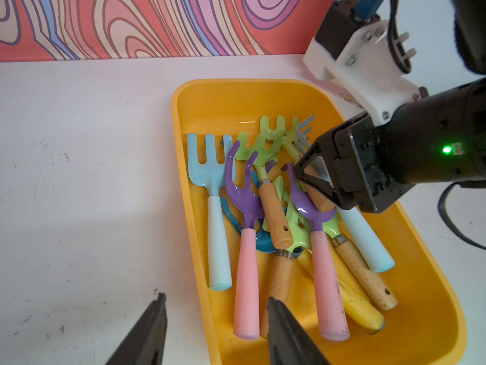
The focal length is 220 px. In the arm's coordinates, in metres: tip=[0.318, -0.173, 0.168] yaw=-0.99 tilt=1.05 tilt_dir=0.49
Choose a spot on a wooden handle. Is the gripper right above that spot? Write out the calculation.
Wooden handle: pixel (270, 202)
Going straight down, the gripper lands at: (191, 328)
Offset right in the picture ≈ 0.089 m
Offset up in the picture ≈ 0.125 m
Picture right, in the arm's axes = (cos(yaw), sin(yaw)) = (cos(-0.99), sin(-0.99)) = (0.549, -0.836)
Picture up, in the arm's axes = (-sin(yaw), cos(yaw)) = (0.836, 0.549)
Move = offset right × picture right + offset up × picture up = 0.089 × (0.549, -0.836) + 0.125 × (0.836, 0.549) = (0.153, -0.006) m
Goal = tip + move = (0.318, -0.173) + (0.153, -0.006) = (0.471, -0.179) m
Distance to move = √(0.153² + (-0.006)²) = 0.153 m
Lined up (within 0.02 m)? 0.153 ≥ 0.02, so no
